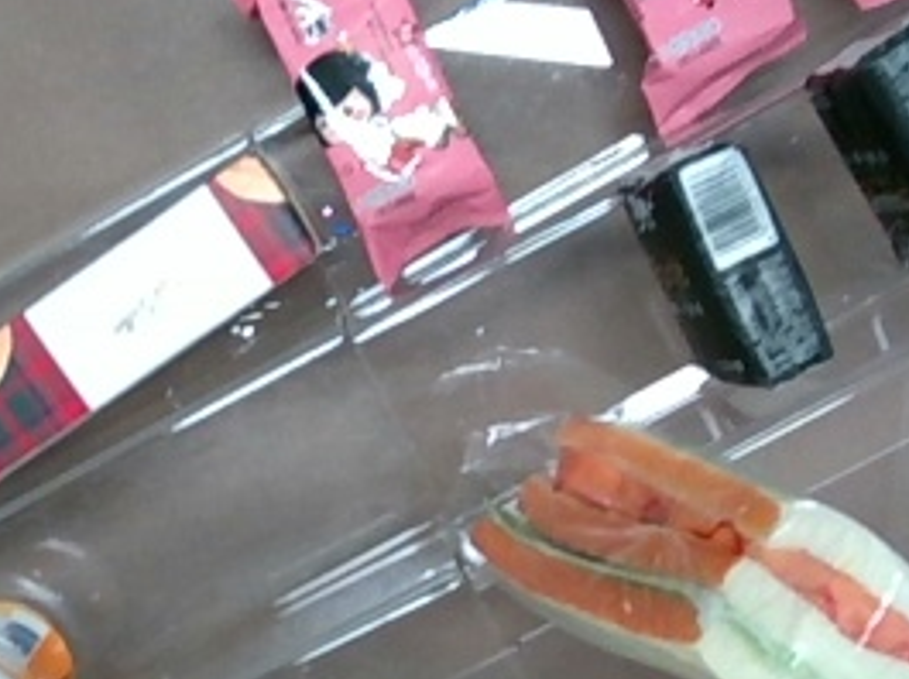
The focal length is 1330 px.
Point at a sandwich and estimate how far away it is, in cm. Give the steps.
Location: (670, 564)
Opposite edges: (695, 678), (777, 497)
Size in the image = √((777 − 695)² + (678 − 497)²) = 199 px
Real size ≈ 4.6 cm
Depth = focal length × real size ÷ size in the image = 1330 × 4.6 ÷ 199 = 30.7 cm
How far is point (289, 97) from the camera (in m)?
0.52
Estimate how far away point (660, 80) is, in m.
0.46
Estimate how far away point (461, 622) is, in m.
0.41
